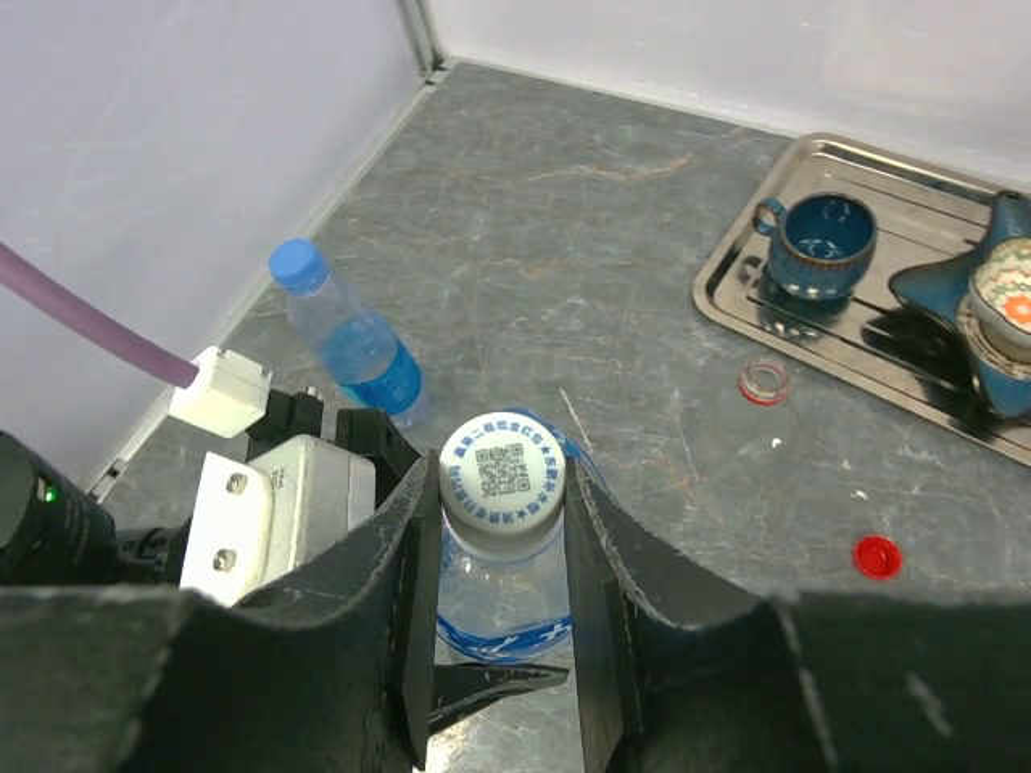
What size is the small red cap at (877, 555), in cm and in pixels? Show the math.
True size ≈ 3.2 cm
Edge pixels: (877, 535), (877, 580)
Size in pixels = 580 - 535 = 45 px
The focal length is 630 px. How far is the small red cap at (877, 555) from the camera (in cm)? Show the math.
Depth = focal length * true size / size in pixels = 630 * 3.2 / 45 = 44.8 cm
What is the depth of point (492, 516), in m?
0.133
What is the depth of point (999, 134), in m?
0.581
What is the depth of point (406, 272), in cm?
66.4
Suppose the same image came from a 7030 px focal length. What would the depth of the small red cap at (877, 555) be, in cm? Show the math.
Depth = focal length * true size / size in pixels = 7030 * 3.2 / 45 = 499.9 cm
